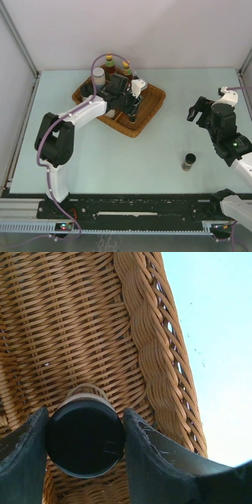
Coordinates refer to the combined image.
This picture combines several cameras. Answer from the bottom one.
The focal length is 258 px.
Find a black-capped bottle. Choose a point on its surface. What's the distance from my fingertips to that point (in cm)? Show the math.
Where the fingertips would meet: pixel (86, 413), depth: about 14.9 cm
Black-capped bottle: pixel (84, 442), depth: about 12.6 cm
Ahead = object depth - fingertip depth = 12.6 - 14.9 = -2.3 cm
Right of the fingertips: about -0.1 cm
Down from the fingertips: about 1.2 cm
Distance = sqrt(ahead^2 + right^2 + down^2) = sqrt((-2.3)^2 + (-0.1)^2 + 1.2^2) = 2.6 cm
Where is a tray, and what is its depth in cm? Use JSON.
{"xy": [145, 328], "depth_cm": 19.9}
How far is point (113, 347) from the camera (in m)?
0.231
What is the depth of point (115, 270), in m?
0.223
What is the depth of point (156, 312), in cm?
18.1
